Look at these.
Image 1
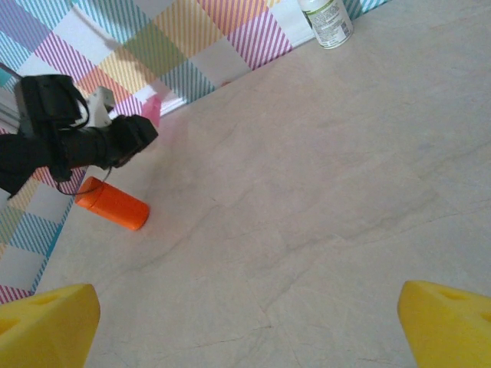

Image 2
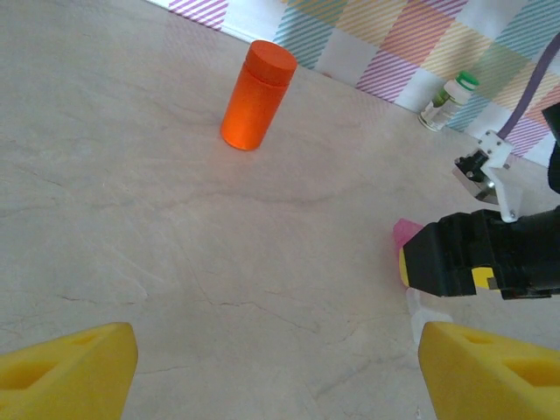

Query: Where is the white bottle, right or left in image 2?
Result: Right
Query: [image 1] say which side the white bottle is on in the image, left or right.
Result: Right
